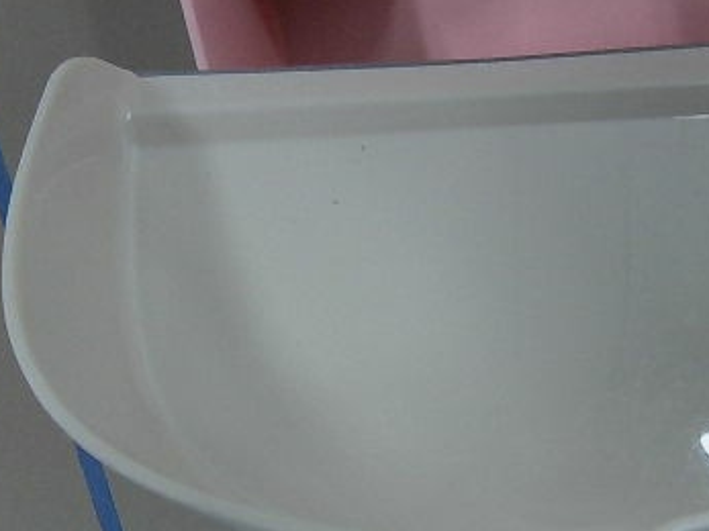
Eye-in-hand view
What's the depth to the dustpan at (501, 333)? 23.4 cm
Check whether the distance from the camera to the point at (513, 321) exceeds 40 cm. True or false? false
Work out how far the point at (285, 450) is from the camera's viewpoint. 22.4 cm
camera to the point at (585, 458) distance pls 21.7 cm
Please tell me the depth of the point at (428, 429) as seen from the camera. 22.6 cm
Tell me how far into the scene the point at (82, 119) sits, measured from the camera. 24.1 cm
